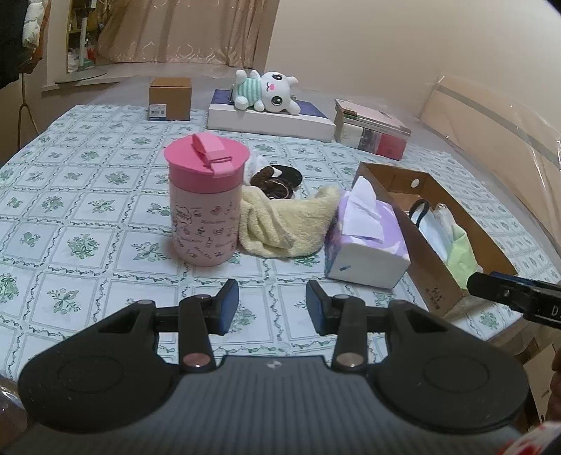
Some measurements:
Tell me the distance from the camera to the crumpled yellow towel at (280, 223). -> roughly 13.3 in
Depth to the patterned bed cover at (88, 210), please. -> roughly 13.0 in
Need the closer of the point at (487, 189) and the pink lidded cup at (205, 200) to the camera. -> the pink lidded cup at (205, 200)
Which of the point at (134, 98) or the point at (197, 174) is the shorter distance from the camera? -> the point at (197, 174)
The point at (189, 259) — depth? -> roughly 12.0 in
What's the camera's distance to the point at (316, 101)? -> roughly 45.6 in
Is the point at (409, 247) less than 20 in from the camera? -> yes
